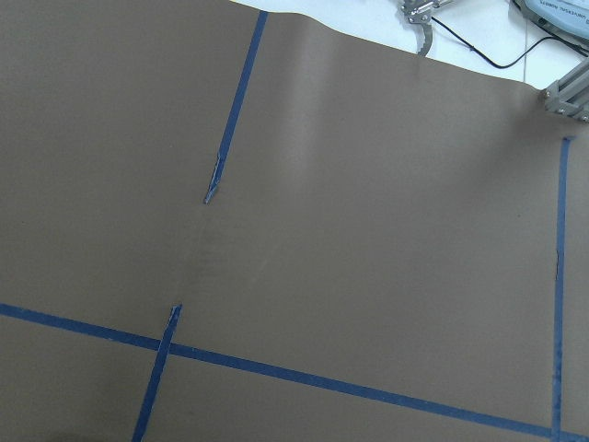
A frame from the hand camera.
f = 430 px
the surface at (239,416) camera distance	39.5 centimetres
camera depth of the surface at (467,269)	46.7 centimetres
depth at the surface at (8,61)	45.1 centimetres
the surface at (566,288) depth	47.8 centimetres
